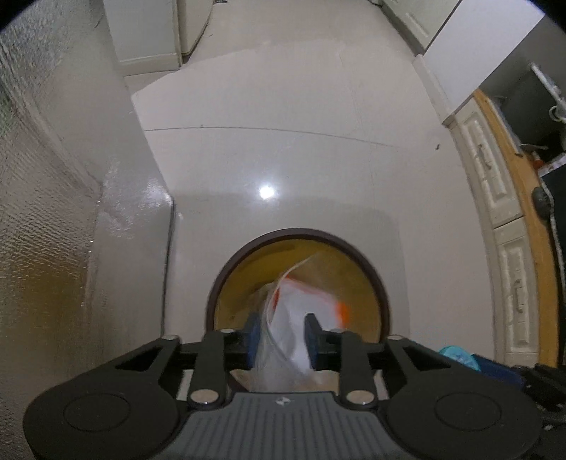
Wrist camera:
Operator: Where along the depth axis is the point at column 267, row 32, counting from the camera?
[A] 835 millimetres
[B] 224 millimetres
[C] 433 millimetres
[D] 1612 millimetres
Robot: A
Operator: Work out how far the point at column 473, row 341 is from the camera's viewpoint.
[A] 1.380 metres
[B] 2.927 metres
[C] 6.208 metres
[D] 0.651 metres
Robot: D
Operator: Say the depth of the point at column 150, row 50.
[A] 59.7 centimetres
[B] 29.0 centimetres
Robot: A
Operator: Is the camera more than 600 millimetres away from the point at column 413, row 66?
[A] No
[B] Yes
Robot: B
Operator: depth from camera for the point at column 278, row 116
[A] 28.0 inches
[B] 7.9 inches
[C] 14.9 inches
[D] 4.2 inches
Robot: A
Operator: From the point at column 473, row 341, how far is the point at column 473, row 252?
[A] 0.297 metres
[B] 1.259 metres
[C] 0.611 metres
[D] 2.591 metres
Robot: A
